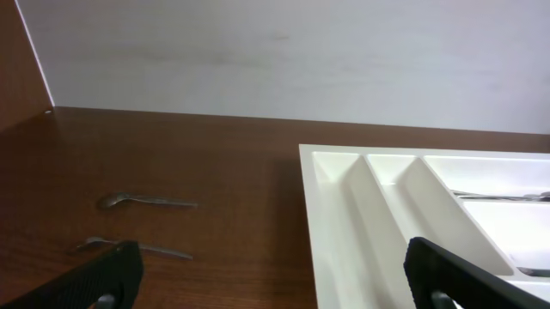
Input: Is the thin metal utensil at pixel (94, 240) positioned less than 6.1 inches from the arm's fingertips?
Output: nope
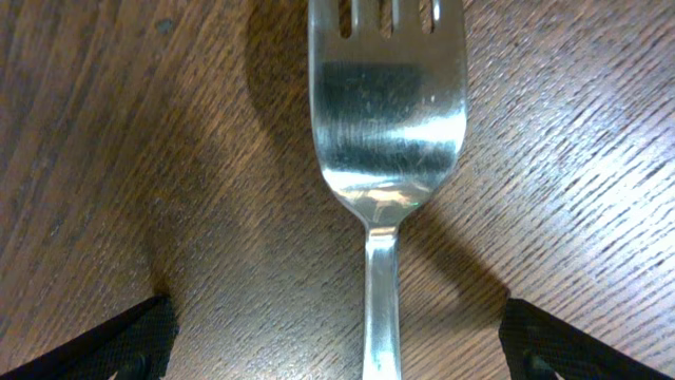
Input: Is the fork at pixel (387, 82) positioned less than 1.3 inches from the arm's fingertips?
Output: nope
